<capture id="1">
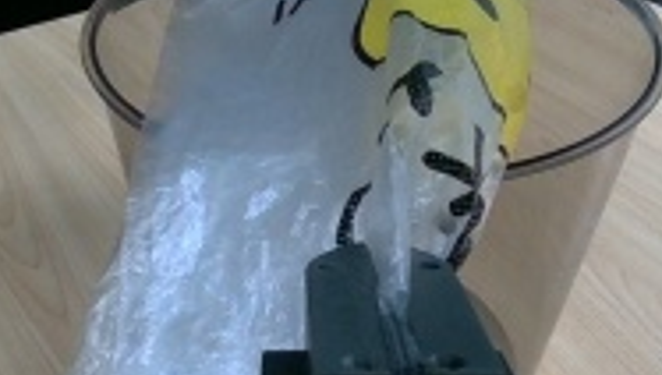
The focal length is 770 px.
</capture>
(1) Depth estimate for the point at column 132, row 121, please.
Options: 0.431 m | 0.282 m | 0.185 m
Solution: 0.185 m
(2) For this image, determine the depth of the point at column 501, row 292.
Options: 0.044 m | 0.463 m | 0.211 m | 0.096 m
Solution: 0.211 m
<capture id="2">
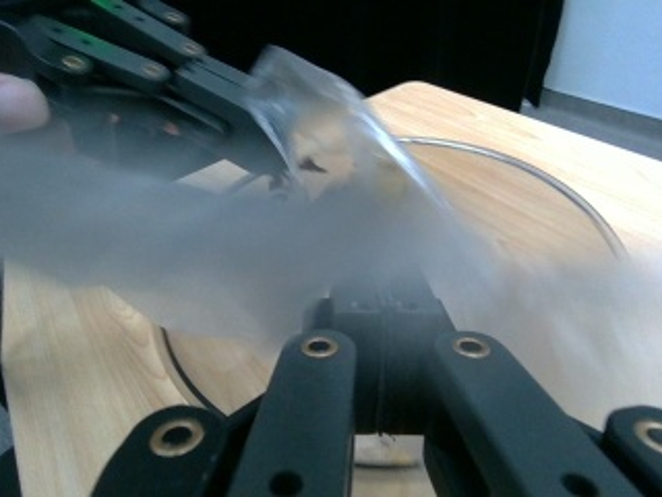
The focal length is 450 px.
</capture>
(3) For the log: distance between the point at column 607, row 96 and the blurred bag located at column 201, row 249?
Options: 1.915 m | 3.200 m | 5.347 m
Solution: 1.915 m
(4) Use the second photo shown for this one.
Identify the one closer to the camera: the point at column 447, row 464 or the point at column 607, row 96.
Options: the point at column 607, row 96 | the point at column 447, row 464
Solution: the point at column 447, row 464
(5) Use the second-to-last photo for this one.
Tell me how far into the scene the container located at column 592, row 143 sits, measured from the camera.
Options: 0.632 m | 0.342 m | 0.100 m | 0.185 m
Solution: 0.185 m
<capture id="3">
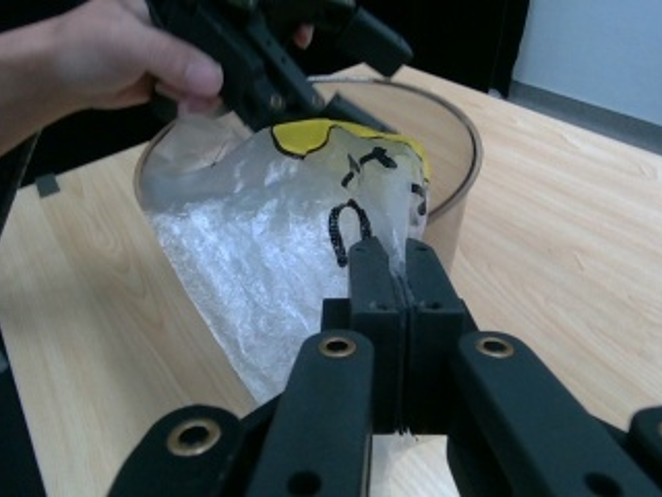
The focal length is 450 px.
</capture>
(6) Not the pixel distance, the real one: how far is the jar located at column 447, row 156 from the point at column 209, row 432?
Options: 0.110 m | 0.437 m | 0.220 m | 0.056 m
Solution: 0.220 m
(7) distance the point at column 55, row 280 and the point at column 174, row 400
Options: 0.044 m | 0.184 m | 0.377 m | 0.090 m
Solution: 0.184 m
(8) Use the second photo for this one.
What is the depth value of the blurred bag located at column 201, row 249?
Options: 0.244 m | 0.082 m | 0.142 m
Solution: 0.142 m
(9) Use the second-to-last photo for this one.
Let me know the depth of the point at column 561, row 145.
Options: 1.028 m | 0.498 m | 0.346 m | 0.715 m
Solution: 0.498 m
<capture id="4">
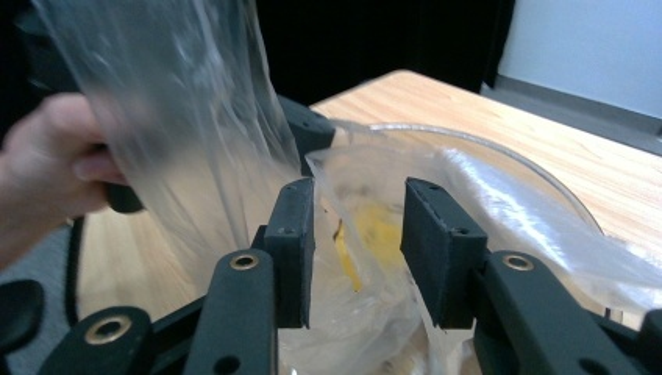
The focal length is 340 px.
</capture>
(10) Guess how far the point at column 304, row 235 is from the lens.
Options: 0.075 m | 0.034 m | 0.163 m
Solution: 0.075 m
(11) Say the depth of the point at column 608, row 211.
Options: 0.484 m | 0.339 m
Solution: 0.339 m
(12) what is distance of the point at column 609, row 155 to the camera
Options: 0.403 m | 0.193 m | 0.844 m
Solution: 0.403 m
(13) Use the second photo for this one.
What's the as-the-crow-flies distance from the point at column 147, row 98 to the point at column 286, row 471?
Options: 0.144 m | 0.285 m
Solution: 0.144 m
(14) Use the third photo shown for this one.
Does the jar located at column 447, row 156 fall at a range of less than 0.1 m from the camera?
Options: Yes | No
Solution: No
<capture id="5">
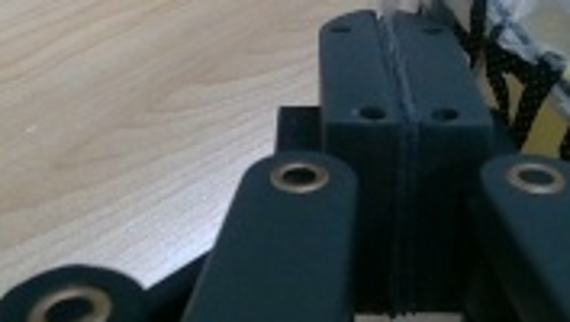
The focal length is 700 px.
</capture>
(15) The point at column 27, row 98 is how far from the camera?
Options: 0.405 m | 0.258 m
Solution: 0.258 m
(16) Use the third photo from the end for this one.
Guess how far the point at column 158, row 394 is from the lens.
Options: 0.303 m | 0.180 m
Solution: 0.303 m
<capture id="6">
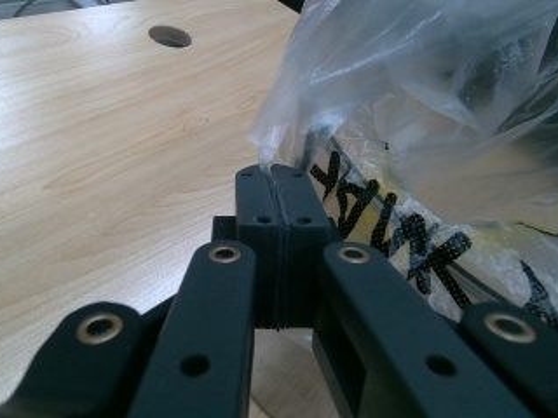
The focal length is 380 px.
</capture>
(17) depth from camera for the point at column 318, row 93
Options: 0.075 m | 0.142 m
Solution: 0.142 m
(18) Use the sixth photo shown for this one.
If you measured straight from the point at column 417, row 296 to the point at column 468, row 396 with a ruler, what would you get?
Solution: 0.021 m
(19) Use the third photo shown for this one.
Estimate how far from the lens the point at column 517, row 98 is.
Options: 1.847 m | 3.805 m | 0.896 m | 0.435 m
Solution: 1.847 m
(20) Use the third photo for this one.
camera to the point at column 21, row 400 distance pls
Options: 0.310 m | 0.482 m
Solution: 0.310 m
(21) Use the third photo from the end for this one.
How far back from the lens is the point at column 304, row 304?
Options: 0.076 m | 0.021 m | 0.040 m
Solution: 0.076 m
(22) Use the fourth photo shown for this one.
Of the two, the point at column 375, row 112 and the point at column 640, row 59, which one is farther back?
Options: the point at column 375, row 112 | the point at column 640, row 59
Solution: the point at column 640, row 59
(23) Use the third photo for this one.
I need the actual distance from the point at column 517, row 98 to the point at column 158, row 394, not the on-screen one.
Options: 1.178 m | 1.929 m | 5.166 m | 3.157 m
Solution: 1.929 m
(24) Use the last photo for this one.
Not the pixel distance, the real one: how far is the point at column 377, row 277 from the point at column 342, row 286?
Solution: 0.008 m
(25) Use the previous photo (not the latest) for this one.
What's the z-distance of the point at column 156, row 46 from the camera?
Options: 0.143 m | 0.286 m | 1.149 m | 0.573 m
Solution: 0.286 m
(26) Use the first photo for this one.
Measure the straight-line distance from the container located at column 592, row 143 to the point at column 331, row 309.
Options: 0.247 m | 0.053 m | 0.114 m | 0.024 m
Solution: 0.114 m
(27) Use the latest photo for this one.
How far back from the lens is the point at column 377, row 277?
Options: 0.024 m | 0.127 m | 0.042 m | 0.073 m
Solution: 0.073 m
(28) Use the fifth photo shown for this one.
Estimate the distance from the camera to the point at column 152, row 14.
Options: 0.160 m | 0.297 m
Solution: 0.297 m
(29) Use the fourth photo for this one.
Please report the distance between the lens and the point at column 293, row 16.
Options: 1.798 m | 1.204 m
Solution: 1.204 m
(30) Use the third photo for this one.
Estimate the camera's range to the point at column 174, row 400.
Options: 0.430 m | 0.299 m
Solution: 0.299 m
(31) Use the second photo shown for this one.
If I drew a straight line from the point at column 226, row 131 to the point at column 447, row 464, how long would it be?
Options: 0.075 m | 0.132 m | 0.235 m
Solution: 0.132 m
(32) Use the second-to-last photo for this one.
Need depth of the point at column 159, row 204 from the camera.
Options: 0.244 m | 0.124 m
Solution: 0.244 m
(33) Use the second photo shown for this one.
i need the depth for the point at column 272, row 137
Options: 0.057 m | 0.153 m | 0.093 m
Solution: 0.153 m
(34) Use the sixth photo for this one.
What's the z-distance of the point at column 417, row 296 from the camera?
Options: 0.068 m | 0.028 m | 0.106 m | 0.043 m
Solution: 0.068 m
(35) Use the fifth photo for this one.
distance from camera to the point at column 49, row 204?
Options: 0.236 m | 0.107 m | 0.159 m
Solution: 0.236 m
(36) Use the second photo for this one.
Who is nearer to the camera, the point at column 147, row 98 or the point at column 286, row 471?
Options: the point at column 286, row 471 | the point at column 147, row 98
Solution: the point at column 286, row 471
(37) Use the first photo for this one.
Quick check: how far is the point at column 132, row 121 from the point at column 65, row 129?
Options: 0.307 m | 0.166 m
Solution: 0.307 m
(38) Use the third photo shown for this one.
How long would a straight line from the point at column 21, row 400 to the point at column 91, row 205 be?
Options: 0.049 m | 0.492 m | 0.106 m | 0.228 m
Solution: 0.228 m
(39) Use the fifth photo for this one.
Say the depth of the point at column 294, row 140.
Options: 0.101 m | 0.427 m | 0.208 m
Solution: 0.101 m
